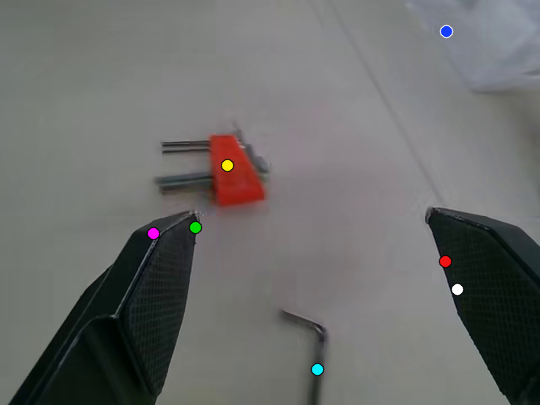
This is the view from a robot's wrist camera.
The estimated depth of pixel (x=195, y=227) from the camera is 10.0 centimetres.
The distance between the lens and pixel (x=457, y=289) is 8.6 centimetres.
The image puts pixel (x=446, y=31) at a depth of 38.7 centimetres.
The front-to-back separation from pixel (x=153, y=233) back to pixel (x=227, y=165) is 12.6 centimetres.
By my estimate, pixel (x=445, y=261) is 9.3 centimetres from the camera.
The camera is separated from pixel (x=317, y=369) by 17.5 centimetres.
